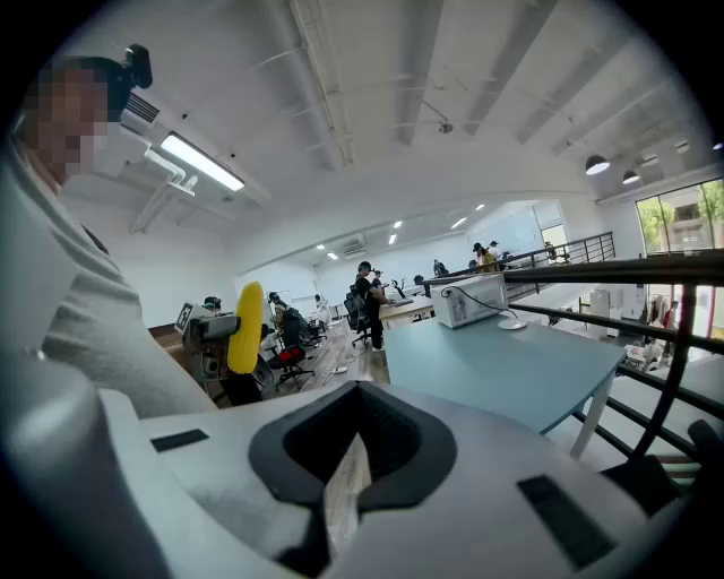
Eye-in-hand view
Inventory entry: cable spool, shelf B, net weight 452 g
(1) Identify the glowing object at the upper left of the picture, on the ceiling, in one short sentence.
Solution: It is a long rectangular ceiling light.
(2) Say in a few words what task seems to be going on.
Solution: Handling a toy corn cob with a gripper
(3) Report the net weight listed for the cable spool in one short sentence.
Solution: The cable spool's net weight is listed as 452 g.
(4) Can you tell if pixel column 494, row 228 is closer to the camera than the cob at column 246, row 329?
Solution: no
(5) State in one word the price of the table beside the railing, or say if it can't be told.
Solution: Unknown
